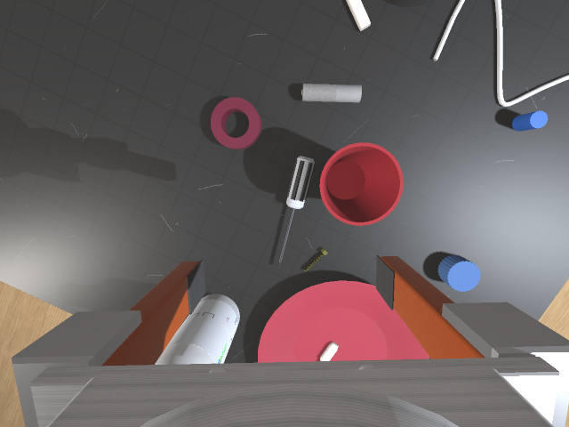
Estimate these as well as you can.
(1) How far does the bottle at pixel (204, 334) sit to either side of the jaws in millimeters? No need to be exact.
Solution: left by 87 mm
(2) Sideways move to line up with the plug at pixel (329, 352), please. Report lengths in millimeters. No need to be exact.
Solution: right by 54 mm
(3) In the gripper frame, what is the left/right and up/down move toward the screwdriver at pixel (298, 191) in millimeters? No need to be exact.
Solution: right by 11 mm, up by 29 mm
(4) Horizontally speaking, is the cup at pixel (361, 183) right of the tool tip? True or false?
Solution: true
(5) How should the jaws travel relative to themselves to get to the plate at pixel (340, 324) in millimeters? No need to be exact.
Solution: right by 68 mm, down by 147 mm, forward by 195 mm
